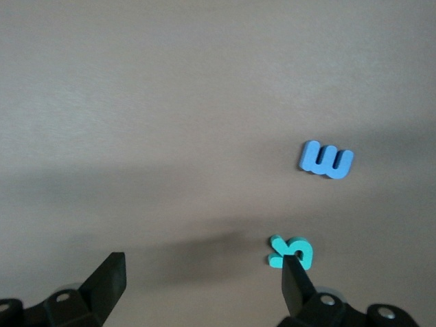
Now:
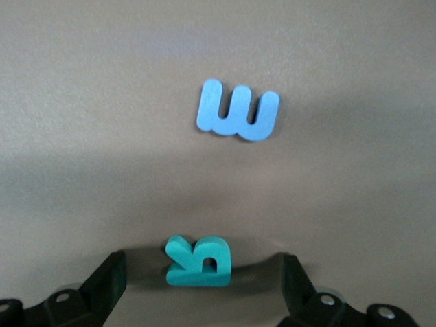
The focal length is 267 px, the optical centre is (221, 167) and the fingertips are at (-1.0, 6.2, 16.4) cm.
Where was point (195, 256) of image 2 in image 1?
[290, 249]
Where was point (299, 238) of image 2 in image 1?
[355, 242]
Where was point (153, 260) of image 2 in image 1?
[259, 250]
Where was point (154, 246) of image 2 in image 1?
[260, 241]
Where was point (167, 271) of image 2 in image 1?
[269, 258]
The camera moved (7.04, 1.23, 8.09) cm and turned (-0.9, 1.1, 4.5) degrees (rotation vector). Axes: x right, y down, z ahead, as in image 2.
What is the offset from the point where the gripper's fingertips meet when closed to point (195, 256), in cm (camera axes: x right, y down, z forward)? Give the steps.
Match in image 1: (290, 249)
Lens distortion: small
With the camera's turn undone = (290, 249) rotated by (0.9, -1.1, -4.5) degrees = (290, 239)
Disparity in x = 290 − 195 = 95 px
Pixels from centre = 290 − 221 = 69 px
Depth = (focal length × move right − pixels from centre × move ahead) ÷ disparity = (267 × 7.04 − 69 × 8.09) ÷ 95 = (1879.68 − 558.21) ÷ 95 = 1321.47 ÷ 95 = 13.9 cm
Right of the camera = (x − centre x) × depth ÷ focal length = (195 − 221) × 13.9 ÷ 267 = -1.4 cm
Down from the camera = (y − centre y) × depth ÷ focal length = (256 − 167) × 13.9 ÷ 267 = 4.6 cm
Offset = (right, down, depth) − fingertips = (-1.4, 4.6, 13.9) − (-1.0, 6.2, 16.4) = (-0.4, -1.6, -2.5) cm
Is that point where the fingertips would close? maybe
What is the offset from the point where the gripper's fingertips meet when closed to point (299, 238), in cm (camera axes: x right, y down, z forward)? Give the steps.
Match in image 1: (355, 242)
Lens distortion: small
With the camera's turn undone = (355, 242) rotated by (0.9, -1.1, -4.5) degrees = (353, 226)
Disparity in x = 353 − 299 = 54 px
Pixels from centre = 353 − 221 = 132 px
Depth = (focal length × move right − pixels from centre × move ahead) ÷ disparity = (267 × 7.04 − 132 × 8.09) ÷ 54 = (1879.68 − 1067.88) ÷ 54 = 811.8 ÷ 54 = 15.0 cm
Right of the camera = (x − centre x) × depth ÷ focal length = (299 − 221) × 15.0 ÷ 267 = 4.4 cm
Down from the camera = (y − centre y) × depth ÷ focal length = (238 − 167) × 15.0 ÷ 267 = 4.0 cm
Offset = (right, down, depth) − fingertips = (4.4, 4.0, 15.0) − (-1.0, 6.2, 16.4) = (5.4, -2.2, -1.4) cm
Is that point where the fingertips would close? no
